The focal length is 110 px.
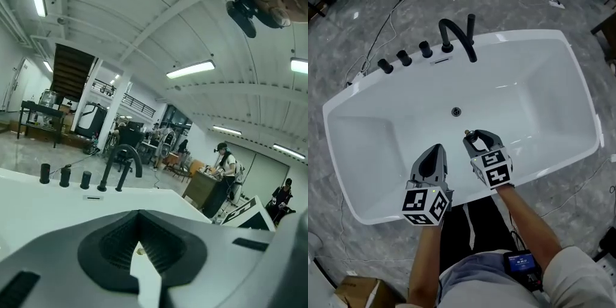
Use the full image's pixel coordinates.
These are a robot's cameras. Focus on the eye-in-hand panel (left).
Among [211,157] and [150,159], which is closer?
[150,159]

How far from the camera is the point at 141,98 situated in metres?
5.70

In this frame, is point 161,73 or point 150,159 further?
point 150,159

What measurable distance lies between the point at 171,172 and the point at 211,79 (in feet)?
11.43

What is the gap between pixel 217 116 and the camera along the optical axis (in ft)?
12.61

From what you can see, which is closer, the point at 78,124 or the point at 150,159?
the point at 78,124

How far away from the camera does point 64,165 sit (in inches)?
55.09

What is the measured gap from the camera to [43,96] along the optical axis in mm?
1984

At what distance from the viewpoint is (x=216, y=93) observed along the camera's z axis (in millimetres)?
2626

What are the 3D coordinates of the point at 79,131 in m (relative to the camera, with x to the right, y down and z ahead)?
(-2.170, -0.699, 2.647)

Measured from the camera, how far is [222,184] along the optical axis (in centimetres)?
183.8

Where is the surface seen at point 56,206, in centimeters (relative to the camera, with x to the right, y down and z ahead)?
(-44.2, 24.4, 33.8)

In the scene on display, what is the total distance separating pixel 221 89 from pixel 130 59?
2472 millimetres

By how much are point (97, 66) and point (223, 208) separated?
5.65 meters

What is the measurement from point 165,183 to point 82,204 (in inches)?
100.34

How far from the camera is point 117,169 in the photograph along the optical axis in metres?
2.33

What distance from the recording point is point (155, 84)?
3357 millimetres
